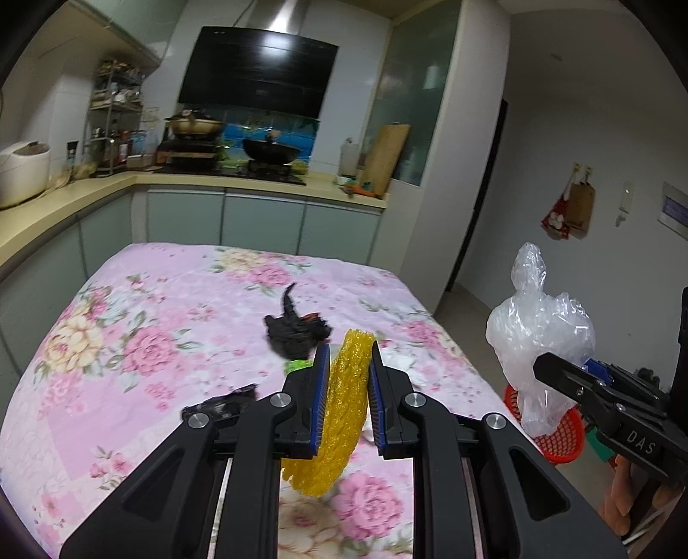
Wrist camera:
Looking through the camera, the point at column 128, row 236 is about eight hundred fifty-four millimetres away.
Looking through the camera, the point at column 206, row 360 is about two hundred seventy-three millimetres away.
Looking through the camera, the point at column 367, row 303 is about four hundred eighty-one millimetres away.
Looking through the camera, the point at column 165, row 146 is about eight hundred eighty-one millimetres away.
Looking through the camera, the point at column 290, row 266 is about five hundred thirty-five millimetres away.
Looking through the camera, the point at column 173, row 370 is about two hundred forty-two millimetres away.
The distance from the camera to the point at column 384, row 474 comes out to two hundred millimetres.
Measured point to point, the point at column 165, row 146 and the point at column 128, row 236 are four hundred forty millimetres apart.
